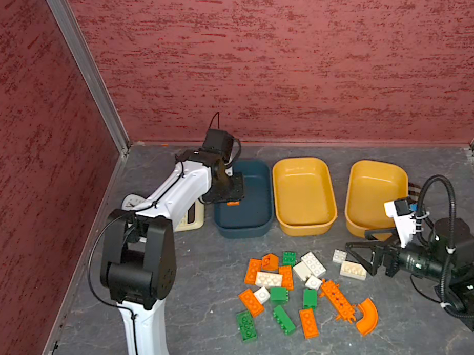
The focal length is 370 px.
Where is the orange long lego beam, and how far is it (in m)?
(331, 291), 0.904 m
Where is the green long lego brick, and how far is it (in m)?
(284, 320), 0.846 m
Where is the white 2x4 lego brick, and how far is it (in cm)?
(309, 264), 94.8 cm
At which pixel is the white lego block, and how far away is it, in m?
(301, 268), 0.944 m
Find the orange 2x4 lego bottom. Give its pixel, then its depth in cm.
(309, 328), 85.2 cm
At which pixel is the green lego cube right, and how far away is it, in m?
(309, 297), 0.879 m
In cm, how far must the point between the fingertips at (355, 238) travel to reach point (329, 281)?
18.8
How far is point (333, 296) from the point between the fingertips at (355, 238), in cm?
19.4
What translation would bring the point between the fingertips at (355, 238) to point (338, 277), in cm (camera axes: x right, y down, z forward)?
-1.3, 12.4, 15.7
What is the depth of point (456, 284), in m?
0.646
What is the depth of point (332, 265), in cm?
95.7
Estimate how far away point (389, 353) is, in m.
0.830
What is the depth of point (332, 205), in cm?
101.4
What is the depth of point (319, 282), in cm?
92.7
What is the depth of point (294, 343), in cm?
83.9
